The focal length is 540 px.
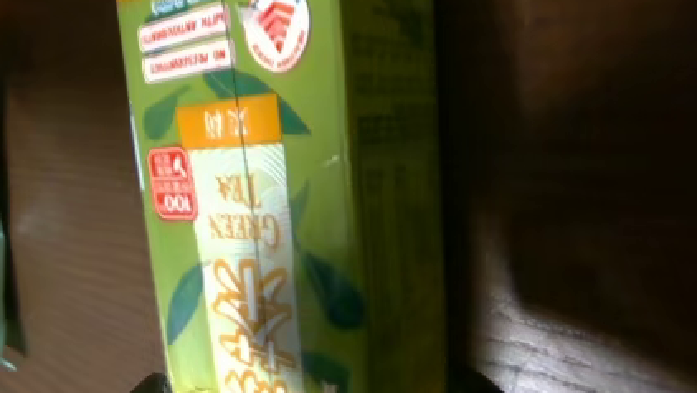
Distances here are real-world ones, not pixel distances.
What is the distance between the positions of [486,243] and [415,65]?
0.04m

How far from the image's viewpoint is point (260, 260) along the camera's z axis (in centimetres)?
9.5

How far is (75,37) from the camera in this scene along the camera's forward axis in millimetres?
176

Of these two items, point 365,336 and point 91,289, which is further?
point 91,289

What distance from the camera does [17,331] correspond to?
226 millimetres

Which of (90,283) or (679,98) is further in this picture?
(90,283)

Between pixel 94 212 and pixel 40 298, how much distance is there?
0.197 ft

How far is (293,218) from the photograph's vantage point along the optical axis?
9.0cm

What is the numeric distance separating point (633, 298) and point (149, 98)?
0.326 feet

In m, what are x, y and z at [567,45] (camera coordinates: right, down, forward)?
(0.040, -0.028, 0.104)

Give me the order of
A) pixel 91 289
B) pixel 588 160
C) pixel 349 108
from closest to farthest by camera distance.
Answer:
pixel 349 108 < pixel 588 160 < pixel 91 289

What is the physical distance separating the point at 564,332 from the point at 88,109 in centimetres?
16.0

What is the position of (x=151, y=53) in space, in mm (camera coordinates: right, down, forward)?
(-38, -28, 101)

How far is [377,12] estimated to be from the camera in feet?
0.30

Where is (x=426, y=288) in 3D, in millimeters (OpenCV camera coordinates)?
(15, 18, 106)

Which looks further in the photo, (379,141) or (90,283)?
(90,283)

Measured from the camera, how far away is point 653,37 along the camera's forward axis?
97mm

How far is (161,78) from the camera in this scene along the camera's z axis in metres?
0.10

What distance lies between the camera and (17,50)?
0.643ft

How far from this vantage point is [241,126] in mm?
92

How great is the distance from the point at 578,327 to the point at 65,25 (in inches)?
7.10

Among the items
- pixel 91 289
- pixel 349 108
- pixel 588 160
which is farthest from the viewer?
pixel 91 289

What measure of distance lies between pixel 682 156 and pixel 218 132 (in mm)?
80
